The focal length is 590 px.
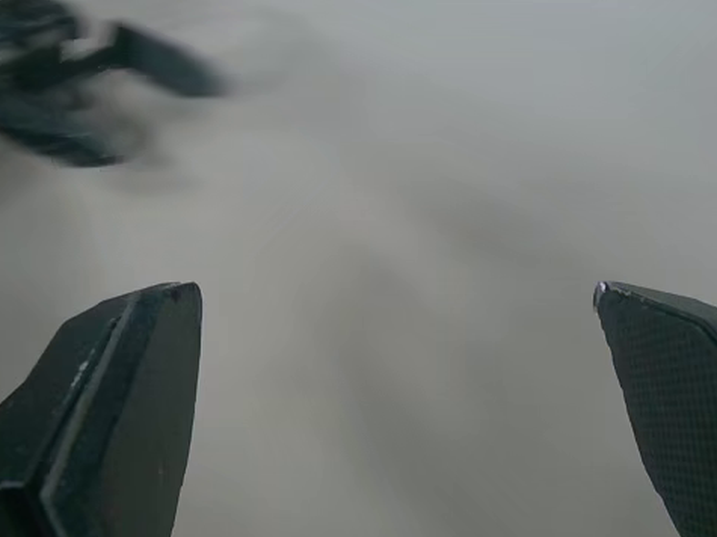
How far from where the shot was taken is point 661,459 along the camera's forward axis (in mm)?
85

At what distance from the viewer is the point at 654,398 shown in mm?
86

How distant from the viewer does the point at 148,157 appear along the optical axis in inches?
11.57

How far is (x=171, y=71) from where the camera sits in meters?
0.32

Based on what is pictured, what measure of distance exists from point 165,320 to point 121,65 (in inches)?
11.86

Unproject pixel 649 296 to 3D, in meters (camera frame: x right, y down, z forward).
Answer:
(0.043, 0.004, 0.088)

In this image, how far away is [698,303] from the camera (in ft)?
0.27

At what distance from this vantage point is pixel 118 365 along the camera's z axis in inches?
2.58

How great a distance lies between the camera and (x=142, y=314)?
74mm

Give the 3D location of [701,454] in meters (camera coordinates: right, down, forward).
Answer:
(0.043, 0.023, 0.075)

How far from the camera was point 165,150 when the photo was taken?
11.58 inches

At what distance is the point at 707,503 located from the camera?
7.5 centimetres

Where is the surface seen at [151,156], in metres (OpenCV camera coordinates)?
(-0.105, -0.057, 0.294)
